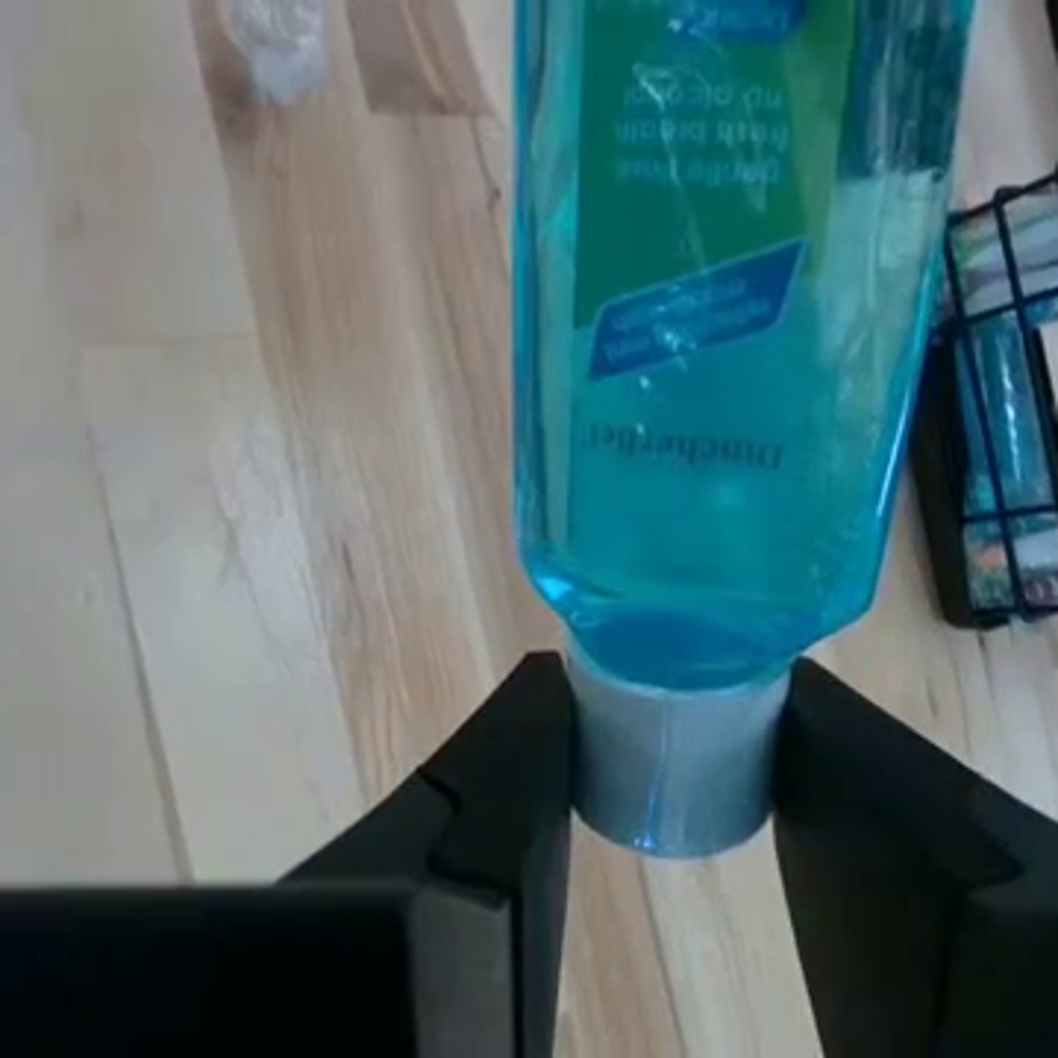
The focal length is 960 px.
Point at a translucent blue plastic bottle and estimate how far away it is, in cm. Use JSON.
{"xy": [739, 121], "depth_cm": 6.6}
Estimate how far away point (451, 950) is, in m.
0.043
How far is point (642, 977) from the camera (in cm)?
28.6
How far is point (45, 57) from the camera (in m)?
0.226
